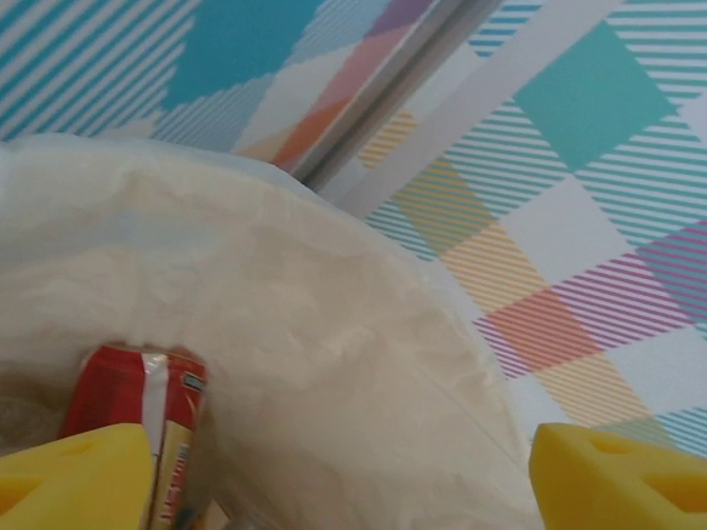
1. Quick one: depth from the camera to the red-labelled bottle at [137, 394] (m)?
roughly 0.238 m
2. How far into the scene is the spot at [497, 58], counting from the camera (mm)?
roughly 411 mm
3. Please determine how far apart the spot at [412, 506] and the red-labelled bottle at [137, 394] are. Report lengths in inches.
roughly 5.8 in
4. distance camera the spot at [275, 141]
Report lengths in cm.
roughly 39.1 cm
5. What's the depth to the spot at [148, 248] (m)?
roughly 0.174 m
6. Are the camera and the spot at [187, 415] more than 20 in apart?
no
